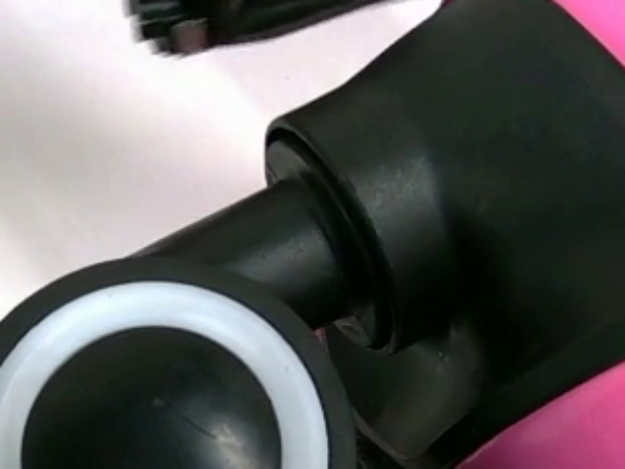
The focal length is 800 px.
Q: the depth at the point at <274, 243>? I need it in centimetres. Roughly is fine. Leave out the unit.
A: 13
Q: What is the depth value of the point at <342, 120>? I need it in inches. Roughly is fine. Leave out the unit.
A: 5
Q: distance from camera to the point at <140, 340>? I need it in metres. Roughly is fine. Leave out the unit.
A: 0.10
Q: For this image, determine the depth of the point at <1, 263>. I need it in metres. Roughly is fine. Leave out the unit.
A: 0.35
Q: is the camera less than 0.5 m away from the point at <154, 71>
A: Yes.
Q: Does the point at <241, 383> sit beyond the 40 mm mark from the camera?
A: Yes.
